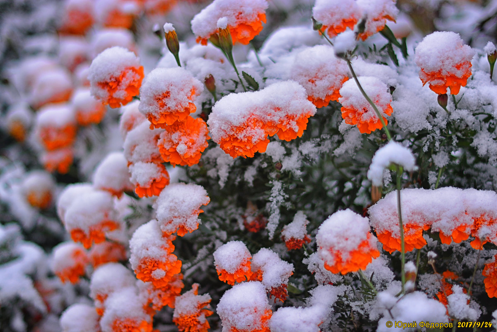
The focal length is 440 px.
Depth of the snow cap on flower at (260,117) from the viewer? A rough figure will do. Say it as you would aloud. Thirty-six centimetres.
How long is it, the snow cap on flower at (260,117)? A rough figure will do. Say it as you would aloud. Nine centimetres.
How long is the green stem at (401,229) physically? A rough figure will do. Say it as you would aloud. Nine centimetres.
How far is the snow cap on flower at (260,117) to the green stem at (401,229)? A rough figure will do. Say it as you would aloud. Fourteen centimetres.
